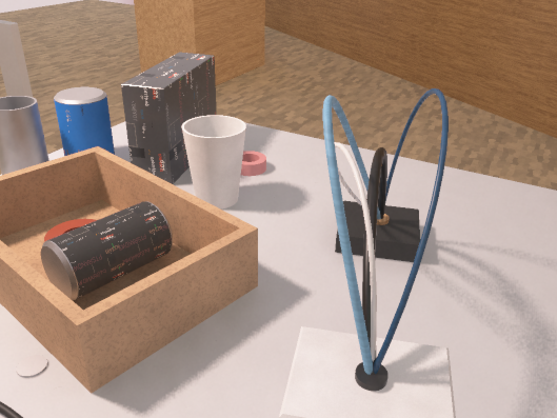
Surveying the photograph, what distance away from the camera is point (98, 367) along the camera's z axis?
17.91 inches

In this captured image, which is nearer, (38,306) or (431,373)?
(431,373)

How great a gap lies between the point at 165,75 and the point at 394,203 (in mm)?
378

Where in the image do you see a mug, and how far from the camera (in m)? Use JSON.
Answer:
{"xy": [15, 132], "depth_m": 0.744}

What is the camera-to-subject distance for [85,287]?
0.539m

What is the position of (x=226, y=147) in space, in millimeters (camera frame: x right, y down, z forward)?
(-66, -78, 683)

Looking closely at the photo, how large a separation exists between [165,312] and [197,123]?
32.0cm

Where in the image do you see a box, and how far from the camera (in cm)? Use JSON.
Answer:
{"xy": [166, 111], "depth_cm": 73.9}

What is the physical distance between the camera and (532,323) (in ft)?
1.775

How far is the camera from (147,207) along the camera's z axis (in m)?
0.596

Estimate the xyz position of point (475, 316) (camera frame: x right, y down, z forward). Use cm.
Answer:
(20.6, 11.2, 55.0)

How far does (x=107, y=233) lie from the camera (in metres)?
0.556

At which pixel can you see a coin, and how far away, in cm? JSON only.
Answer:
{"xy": [32, 365], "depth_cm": 48.3}

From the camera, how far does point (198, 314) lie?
52.9cm

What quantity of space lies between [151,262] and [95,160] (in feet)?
0.608

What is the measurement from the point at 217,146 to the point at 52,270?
0.796ft

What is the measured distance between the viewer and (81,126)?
2.611 ft

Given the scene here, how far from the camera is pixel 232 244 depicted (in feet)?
1.737
